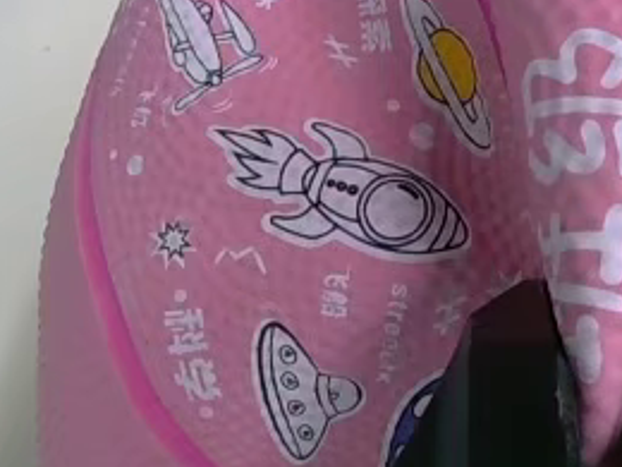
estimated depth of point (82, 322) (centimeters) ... 14
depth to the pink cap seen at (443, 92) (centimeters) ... 11
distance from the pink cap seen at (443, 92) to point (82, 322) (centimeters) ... 6
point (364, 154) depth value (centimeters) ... 12
